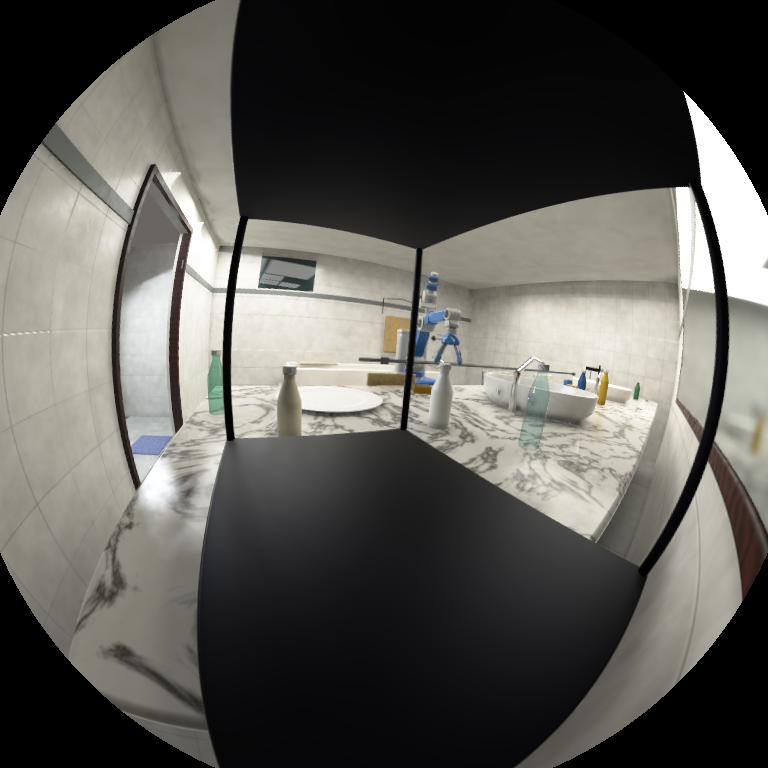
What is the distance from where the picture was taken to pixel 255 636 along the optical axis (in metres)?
0.089

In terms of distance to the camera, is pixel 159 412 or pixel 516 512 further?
pixel 159 412

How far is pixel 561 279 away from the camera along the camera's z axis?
3.507 metres

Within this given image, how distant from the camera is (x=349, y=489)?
296 mm

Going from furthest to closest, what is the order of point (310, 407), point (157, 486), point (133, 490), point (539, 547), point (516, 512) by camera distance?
point (133, 490)
point (310, 407)
point (157, 486)
point (516, 512)
point (539, 547)

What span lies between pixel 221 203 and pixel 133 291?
1785 millimetres

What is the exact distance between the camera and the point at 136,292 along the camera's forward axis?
2109 mm

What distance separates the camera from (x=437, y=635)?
10.8 cm

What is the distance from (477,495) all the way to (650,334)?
173.40 inches

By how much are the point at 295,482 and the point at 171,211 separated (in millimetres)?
2528

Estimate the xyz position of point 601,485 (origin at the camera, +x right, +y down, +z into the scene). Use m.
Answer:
(0.492, 0.230, 0.389)

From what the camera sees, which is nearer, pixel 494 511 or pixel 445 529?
pixel 445 529

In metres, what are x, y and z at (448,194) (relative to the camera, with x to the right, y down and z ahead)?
(0.083, -0.245, 0.256)

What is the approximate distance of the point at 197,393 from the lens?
2894 millimetres

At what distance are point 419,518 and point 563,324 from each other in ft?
15.931

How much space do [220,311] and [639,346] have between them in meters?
6.730

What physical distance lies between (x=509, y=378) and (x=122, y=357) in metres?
4.503

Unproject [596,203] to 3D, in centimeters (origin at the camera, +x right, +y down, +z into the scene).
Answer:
(190.6, -161.9, 126.5)

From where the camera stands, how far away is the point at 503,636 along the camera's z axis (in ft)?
0.322

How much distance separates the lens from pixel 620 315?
8.733ft

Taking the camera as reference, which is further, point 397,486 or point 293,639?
point 397,486

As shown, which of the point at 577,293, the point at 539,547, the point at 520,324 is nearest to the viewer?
the point at 539,547

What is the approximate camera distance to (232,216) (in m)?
2.304
